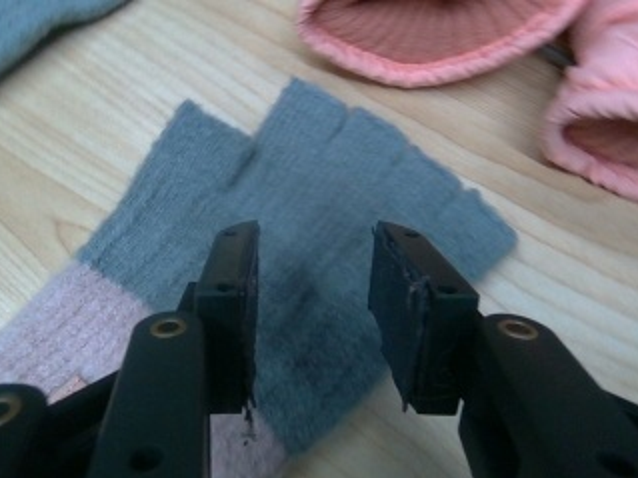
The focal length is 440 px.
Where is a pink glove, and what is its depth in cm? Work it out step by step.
Pixel: (411, 43)
Endpoints: (309, 44), (541, 44)
Span in pixels = 541 - 309 = 232 px
Physical span ~ 8.0 cm
Depth = focal length * physical span / span in pixels = 440 * 8.0 / 232 = 15.2 cm
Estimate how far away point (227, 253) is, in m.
0.09
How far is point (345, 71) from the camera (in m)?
0.17
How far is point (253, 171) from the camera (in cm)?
13.9
